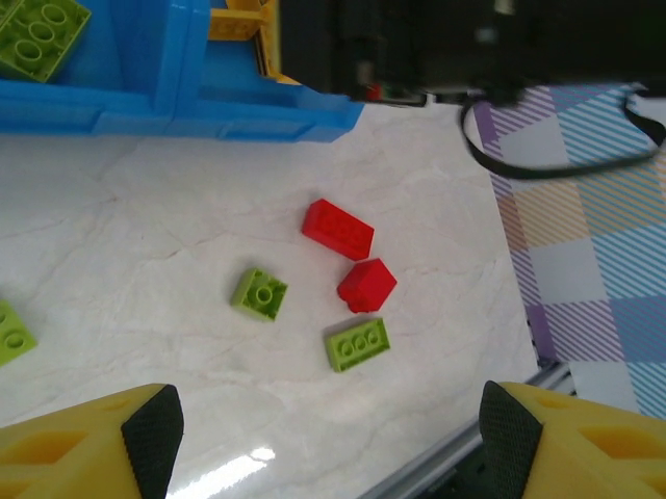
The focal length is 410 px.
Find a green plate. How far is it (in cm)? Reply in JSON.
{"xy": [356, 344], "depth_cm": 36.5}
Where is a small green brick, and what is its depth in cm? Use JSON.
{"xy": [259, 293], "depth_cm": 31.8}
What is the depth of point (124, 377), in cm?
26.6
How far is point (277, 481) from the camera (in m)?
0.31
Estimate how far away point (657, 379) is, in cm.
52.2
